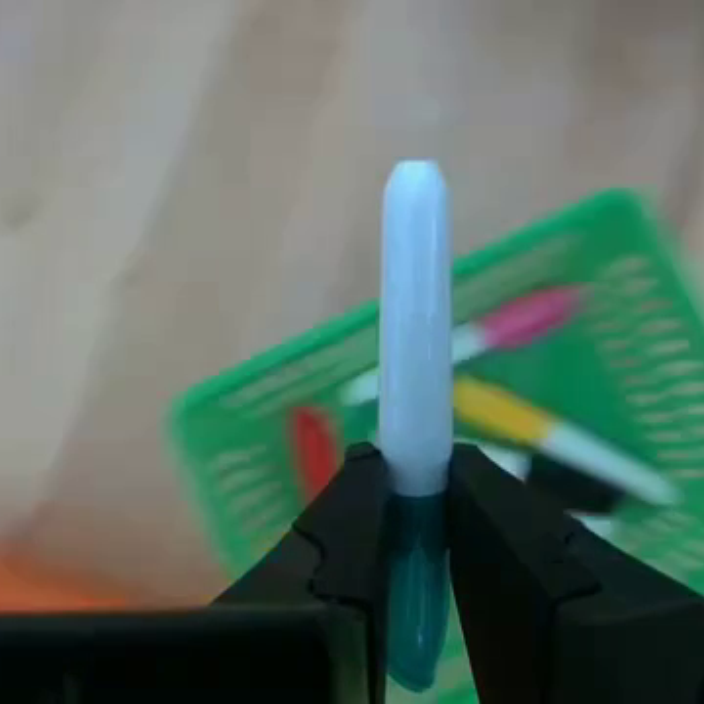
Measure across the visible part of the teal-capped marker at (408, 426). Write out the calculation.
Physical size ≈ 1.1 cm
Endpoints: (380, 426), (452, 426)
Size in the image = 452 - 380 = 72 px
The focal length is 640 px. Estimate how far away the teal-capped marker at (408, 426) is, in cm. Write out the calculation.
Distance = focal length · physical size / size in the image = 640 · 1.1 / 72 = 9.8 cm
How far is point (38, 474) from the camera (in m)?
0.233
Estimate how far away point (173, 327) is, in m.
0.238
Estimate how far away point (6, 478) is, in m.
0.233
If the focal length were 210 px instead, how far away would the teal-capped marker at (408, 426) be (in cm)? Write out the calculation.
Distance = focal length · physical size / size in the image = 210 · 1.1 / 72 = 3.2 cm
